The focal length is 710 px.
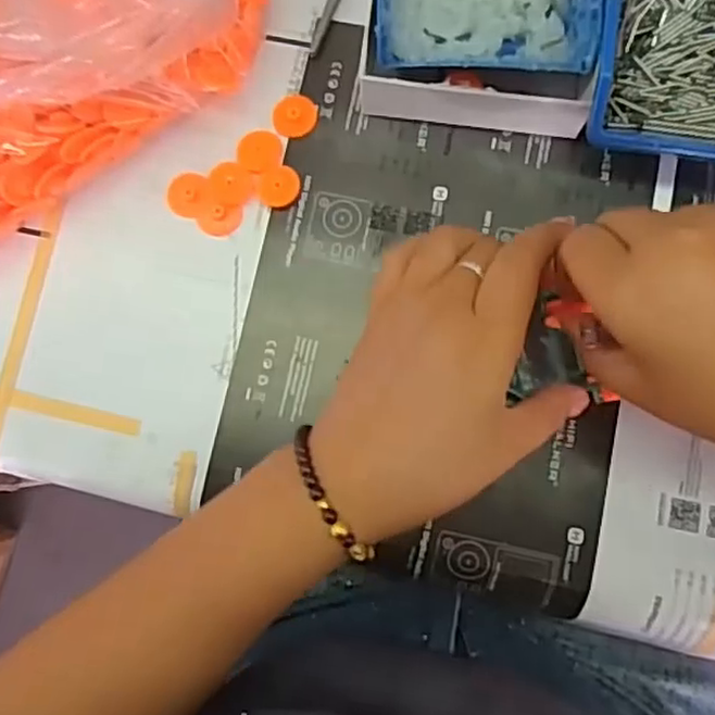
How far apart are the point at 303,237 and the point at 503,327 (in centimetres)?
12.3

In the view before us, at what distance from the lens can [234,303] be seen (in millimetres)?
349

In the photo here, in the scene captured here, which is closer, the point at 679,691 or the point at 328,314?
the point at 328,314

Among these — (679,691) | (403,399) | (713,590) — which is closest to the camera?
(403,399)

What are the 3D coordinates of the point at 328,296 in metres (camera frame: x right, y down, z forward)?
(-0.014, -0.031, 0.346)

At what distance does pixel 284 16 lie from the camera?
35.0 centimetres

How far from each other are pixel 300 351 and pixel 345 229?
6.4cm

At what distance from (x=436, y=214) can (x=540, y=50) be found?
92 millimetres

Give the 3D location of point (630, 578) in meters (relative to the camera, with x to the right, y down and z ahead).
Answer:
(0.123, 0.098, 0.333)

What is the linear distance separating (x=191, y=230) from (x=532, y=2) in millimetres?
201

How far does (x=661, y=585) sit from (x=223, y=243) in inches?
10.14

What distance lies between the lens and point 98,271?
0.35 m

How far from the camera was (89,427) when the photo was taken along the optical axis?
1.132 ft

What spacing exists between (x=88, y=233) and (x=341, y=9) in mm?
173

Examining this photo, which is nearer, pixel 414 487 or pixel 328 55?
pixel 414 487

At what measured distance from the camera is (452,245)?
0.983ft

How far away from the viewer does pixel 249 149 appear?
349 mm

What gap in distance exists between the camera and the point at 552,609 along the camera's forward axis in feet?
1.12

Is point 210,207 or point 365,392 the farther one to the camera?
point 210,207

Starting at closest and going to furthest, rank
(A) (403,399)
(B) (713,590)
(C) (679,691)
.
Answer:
(A) (403,399)
(B) (713,590)
(C) (679,691)

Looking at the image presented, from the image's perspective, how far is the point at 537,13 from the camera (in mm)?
335

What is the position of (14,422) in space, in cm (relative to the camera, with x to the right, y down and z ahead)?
(-16.6, 3.0, 34.7)

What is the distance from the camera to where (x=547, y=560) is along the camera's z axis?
1.096 feet
